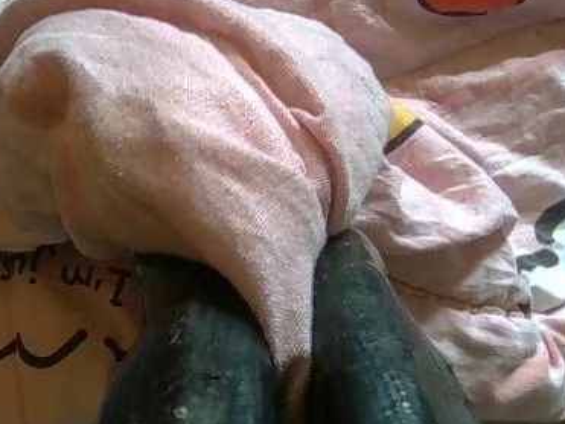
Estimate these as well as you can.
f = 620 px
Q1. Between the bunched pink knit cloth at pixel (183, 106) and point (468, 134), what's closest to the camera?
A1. The bunched pink knit cloth at pixel (183, 106) is the nearer one.

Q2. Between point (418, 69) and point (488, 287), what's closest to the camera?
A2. Point (488, 287) is the nearer one.

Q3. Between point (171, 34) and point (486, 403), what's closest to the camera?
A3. Point (171, 34) is the nearer one.

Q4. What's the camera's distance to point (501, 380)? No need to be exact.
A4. Depth: 24 cm.

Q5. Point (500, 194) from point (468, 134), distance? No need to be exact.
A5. About 8 cm apart.

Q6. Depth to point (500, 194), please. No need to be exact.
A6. Roughly 25 cm from the viewpoint.

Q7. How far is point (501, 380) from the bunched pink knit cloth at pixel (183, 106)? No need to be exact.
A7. roughly 21 cm

